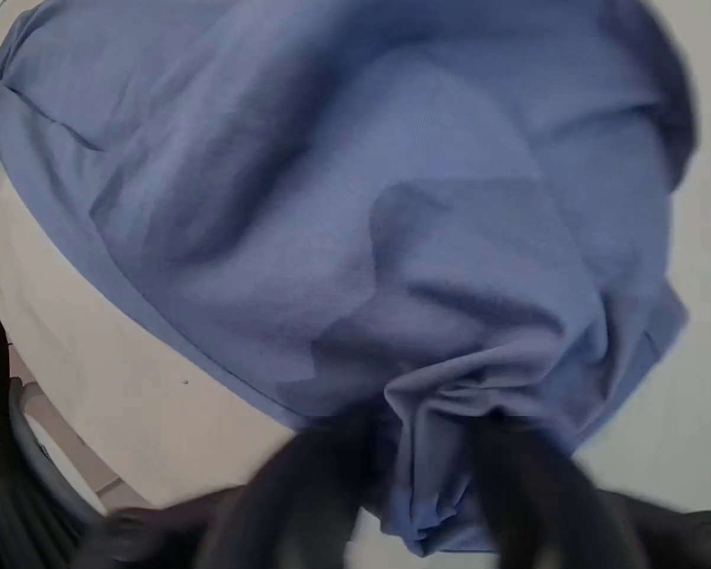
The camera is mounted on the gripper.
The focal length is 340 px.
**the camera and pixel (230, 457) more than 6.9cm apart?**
yes

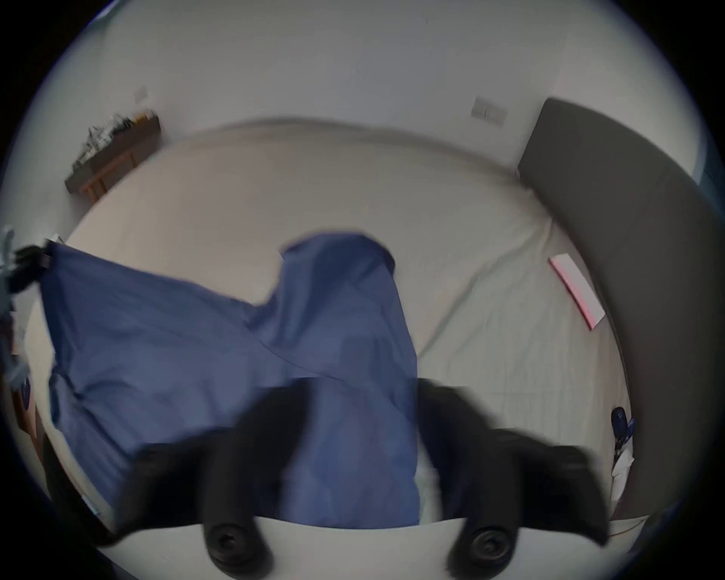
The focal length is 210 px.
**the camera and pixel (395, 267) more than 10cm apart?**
yes

